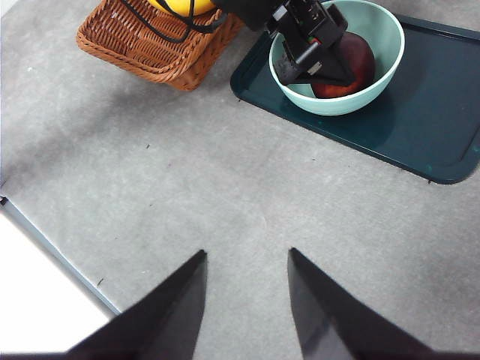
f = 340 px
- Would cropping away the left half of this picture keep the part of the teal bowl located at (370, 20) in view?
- yes
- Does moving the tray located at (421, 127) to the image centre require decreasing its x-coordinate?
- yes
